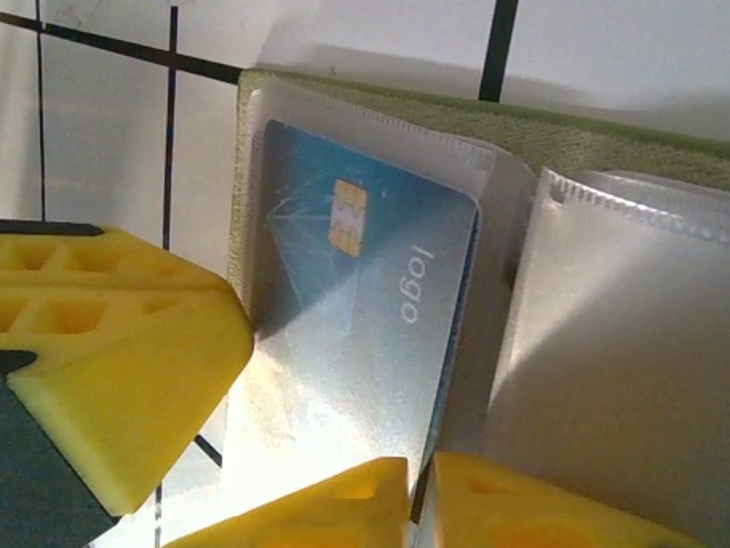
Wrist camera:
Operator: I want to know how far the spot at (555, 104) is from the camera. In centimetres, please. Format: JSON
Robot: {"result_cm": 8.5}
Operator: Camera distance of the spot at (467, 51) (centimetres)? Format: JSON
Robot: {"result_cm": 9.5}
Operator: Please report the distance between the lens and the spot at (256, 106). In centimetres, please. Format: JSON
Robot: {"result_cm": 12.5}
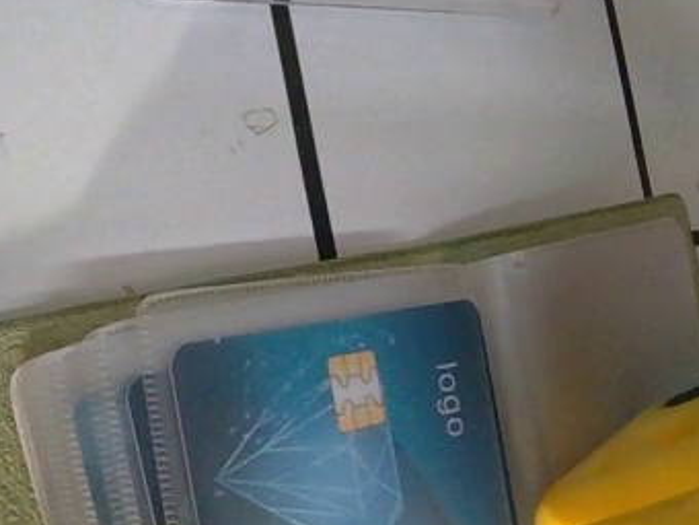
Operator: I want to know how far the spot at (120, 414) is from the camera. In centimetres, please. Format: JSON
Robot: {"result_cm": 10.3}
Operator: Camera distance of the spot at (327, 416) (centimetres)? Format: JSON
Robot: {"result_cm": 11.5}
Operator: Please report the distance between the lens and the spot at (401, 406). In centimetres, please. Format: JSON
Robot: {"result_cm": 12.2}
